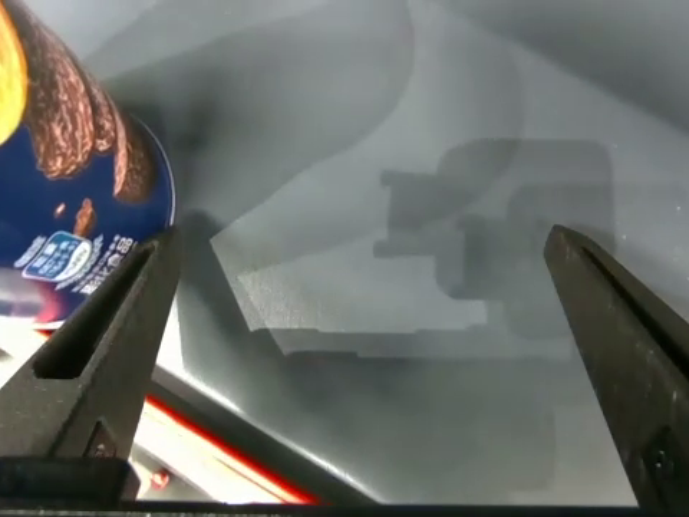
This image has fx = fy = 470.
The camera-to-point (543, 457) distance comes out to 13 centimetres.
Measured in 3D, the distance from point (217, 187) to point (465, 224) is 7 centimetres.
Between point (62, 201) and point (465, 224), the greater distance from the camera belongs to point (465, 224).
